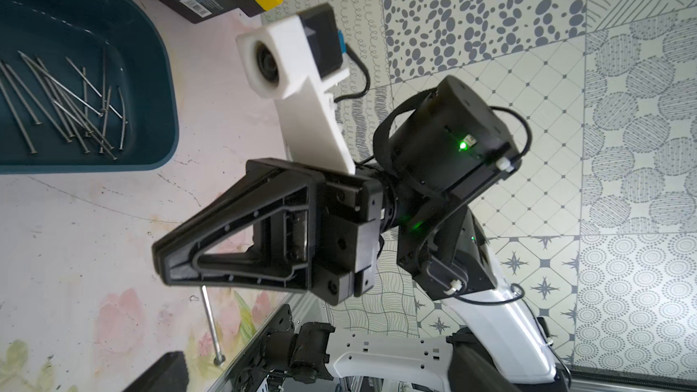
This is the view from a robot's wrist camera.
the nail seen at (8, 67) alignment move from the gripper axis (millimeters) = left by 268 and up by 81
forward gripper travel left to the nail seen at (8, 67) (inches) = 8.1
